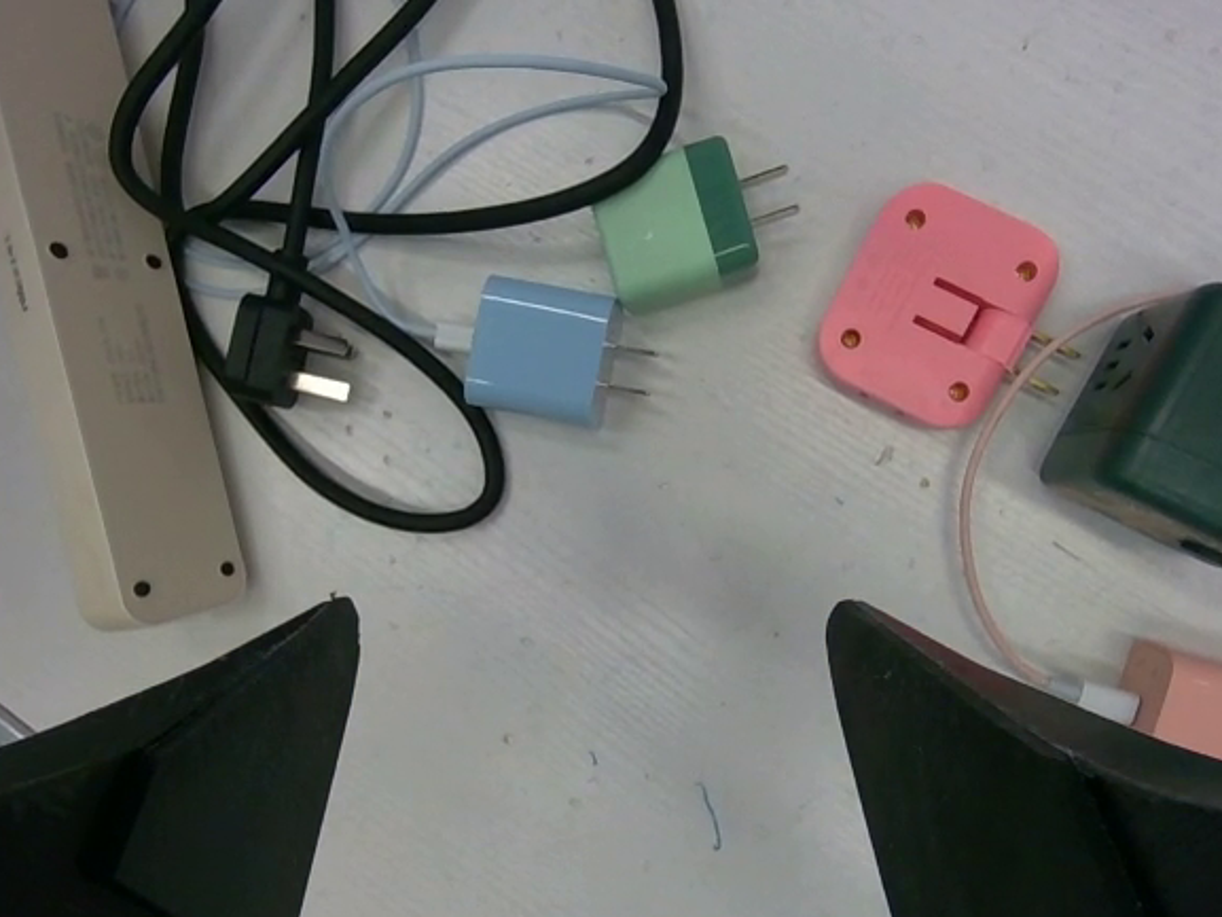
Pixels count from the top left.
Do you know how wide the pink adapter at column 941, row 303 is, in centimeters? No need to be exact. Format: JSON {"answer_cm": 6}
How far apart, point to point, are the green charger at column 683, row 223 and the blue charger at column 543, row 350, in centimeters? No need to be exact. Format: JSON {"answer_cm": 6}
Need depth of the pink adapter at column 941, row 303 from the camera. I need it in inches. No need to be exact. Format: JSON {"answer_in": 10}
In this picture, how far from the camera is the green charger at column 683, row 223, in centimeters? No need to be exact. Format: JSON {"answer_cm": 25}
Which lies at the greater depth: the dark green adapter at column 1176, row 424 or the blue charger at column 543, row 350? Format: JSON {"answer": "blue charger"}
